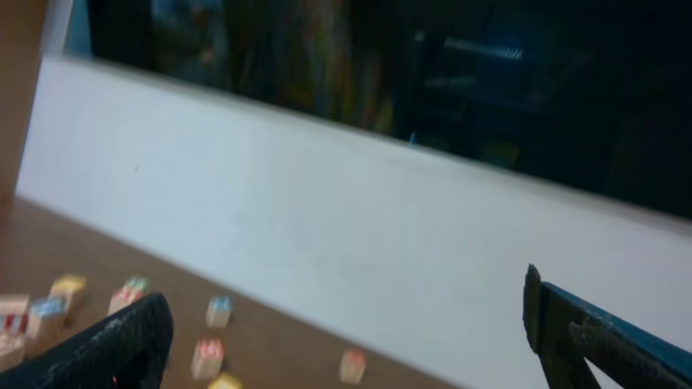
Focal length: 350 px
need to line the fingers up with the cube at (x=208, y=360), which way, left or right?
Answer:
I'd say left.
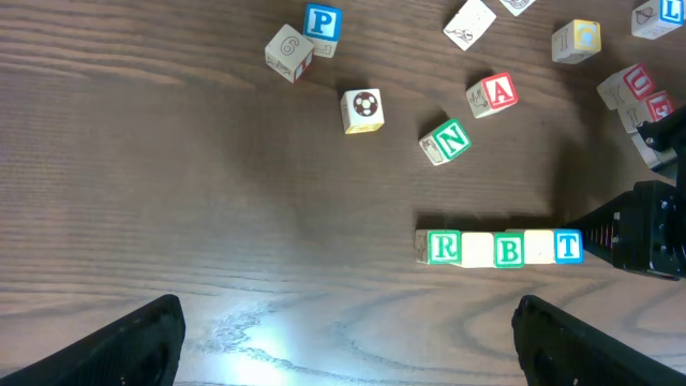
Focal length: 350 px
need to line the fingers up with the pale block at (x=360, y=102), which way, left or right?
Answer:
I'd say right.
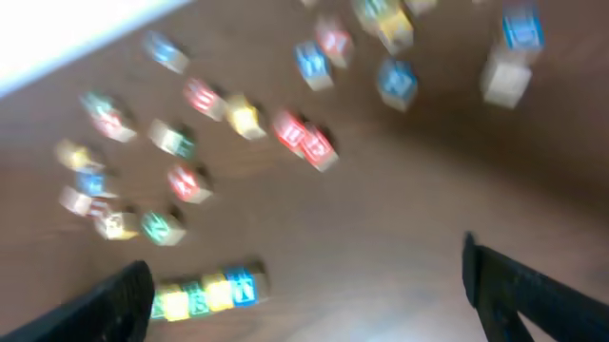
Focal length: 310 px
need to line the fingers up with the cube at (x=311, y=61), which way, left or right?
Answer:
I'd say right.
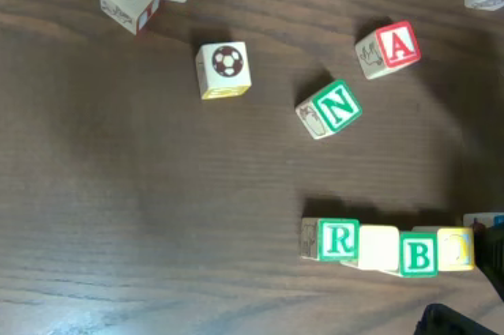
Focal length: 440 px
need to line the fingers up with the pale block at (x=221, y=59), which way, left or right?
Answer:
I'd say right.
